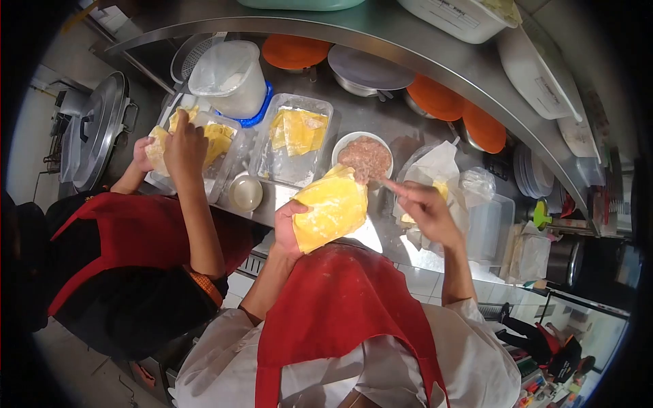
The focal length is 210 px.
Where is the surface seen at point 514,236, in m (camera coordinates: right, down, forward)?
(0.683, 0.114, 0.539)

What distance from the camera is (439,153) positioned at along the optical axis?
17.52 inches

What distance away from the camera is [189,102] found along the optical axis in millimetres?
505

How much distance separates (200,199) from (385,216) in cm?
44.9

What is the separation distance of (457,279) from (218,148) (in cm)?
64.2

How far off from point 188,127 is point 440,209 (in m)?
0.424

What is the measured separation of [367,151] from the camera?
495mm

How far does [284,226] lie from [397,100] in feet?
1.844

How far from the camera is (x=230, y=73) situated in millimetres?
427

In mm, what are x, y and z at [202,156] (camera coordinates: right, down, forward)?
(-216, -84, 304)

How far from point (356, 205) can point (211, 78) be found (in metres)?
0.461

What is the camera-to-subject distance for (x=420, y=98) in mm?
452

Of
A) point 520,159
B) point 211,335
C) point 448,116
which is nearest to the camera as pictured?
point 211,335

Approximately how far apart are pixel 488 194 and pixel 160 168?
0.793m

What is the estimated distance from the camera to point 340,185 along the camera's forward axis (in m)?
0.340

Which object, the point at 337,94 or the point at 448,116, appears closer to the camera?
the point at 448,116

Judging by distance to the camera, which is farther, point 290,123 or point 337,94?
point 337,94

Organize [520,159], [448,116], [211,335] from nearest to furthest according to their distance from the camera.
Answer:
[211,335], [448,116], [520,159]

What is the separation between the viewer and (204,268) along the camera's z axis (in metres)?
0.312

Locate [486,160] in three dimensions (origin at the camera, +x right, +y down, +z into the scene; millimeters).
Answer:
(562, -163, 581)

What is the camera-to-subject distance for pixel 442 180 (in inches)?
19.32

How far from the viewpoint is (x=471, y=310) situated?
0.282m
